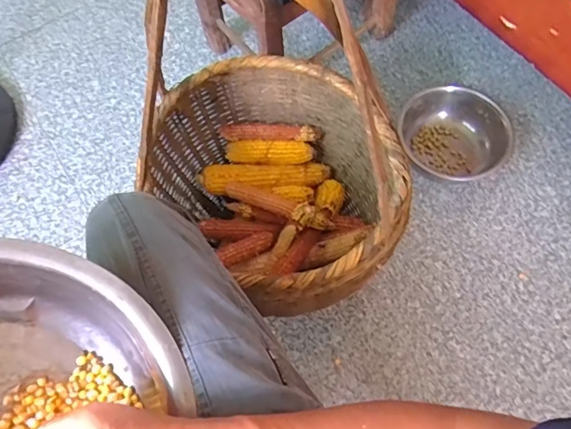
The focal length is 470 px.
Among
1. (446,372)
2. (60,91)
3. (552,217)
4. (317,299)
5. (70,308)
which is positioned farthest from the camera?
(60,91)

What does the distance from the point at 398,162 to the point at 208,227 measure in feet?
1.184

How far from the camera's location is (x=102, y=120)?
42.26 inches

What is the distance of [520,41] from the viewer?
2.900 feet

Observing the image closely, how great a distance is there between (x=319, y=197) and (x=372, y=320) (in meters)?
0.249

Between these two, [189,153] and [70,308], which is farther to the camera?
[189,153]

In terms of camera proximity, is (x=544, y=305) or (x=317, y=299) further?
(x=544, y=305)

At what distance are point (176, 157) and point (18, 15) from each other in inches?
30.09

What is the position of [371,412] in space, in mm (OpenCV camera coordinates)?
(69, 158, 374)

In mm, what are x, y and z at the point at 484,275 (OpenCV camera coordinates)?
(383, 116, 897)

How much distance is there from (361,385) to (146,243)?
518 mm

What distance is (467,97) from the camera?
3.168ft

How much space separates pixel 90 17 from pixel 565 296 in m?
1.267

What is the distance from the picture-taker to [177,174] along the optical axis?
840mm

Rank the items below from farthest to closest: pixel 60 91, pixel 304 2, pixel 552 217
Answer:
pixel 60 91, pixel 552 217, pixel 304 2

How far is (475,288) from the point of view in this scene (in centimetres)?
88.5

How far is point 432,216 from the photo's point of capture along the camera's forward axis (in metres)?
0.950

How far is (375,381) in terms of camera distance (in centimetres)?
82.1

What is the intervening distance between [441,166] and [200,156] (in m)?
0.507

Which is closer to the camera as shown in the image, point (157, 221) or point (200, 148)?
point (157, 221)

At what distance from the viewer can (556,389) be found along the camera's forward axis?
2.644 feet

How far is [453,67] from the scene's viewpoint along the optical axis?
1098 mm

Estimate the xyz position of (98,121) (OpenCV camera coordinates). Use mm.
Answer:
(-431, -215, 1074)
